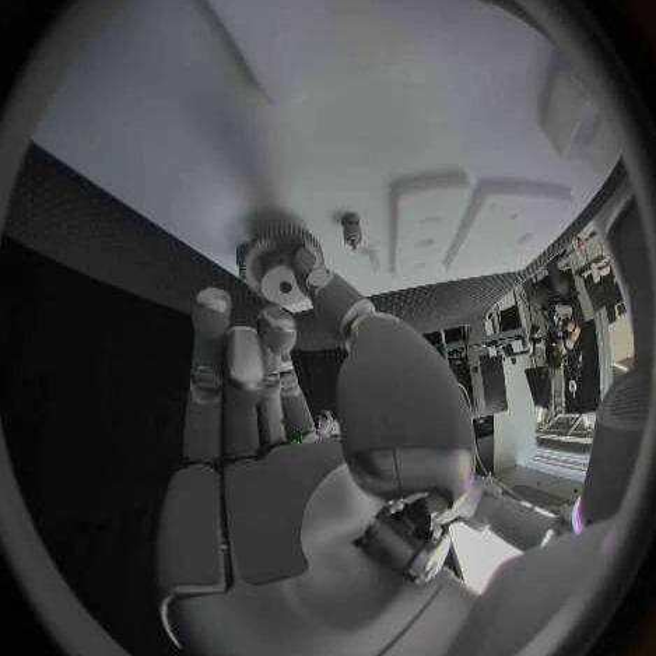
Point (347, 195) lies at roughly 11 cm from the camera.
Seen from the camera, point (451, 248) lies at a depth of 16 cm.
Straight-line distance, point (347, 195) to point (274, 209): 5 cm.
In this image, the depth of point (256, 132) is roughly 7 cm.
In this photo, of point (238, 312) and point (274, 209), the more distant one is point (238, 312).
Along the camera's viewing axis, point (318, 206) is 12 cm out.
